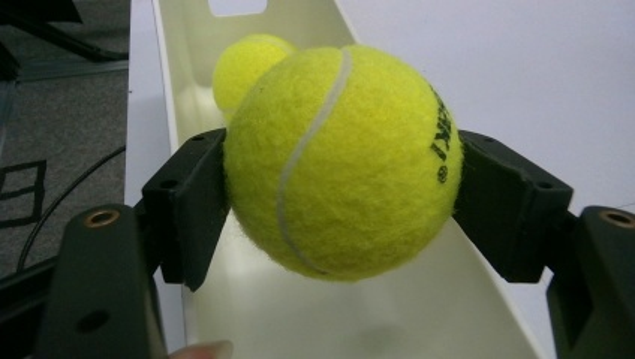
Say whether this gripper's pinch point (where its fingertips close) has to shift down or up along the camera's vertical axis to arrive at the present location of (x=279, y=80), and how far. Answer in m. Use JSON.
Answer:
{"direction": "up", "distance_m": 0.022}

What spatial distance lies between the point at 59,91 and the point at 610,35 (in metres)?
1.462

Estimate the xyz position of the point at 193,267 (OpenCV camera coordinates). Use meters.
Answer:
(-0.031, 0.022, 0.081)

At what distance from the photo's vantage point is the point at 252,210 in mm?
89

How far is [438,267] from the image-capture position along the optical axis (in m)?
0.137

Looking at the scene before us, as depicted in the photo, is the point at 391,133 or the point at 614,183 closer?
the point at 391,133

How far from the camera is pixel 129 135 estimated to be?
239mm

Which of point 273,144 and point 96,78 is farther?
point 96,78

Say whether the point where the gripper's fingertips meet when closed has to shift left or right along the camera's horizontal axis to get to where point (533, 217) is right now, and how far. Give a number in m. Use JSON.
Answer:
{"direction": "right", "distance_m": 0.047}

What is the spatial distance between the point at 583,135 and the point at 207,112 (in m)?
0.316

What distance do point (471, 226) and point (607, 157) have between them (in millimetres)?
261

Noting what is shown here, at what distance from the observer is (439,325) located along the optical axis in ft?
0.458

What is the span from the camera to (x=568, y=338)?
66 mm

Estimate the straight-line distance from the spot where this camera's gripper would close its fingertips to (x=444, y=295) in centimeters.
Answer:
7.6

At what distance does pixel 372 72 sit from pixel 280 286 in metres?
0.143

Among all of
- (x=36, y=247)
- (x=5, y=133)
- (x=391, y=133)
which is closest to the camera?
(x=391, y=133)

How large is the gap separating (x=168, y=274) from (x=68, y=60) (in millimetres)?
1511

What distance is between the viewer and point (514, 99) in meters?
0.295

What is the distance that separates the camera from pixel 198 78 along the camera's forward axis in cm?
25.2

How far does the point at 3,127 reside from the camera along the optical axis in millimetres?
1038

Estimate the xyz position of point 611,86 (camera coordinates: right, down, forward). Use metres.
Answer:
(0.289, -0.092, 0.317)

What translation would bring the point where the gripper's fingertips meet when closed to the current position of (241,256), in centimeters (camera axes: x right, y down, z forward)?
(-5.0, 5.1, 8.7)

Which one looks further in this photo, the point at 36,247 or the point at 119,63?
the point at 119,63

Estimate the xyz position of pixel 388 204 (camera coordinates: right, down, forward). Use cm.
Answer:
(1.7, 0.6, 7.9)

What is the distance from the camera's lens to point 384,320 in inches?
7.01

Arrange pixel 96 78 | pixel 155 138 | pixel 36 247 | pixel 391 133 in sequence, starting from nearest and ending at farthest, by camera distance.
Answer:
pixel 391 133 → pixel 155 138 → pixel 36 247 → pixel 96 78

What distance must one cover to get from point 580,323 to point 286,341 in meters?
0.141
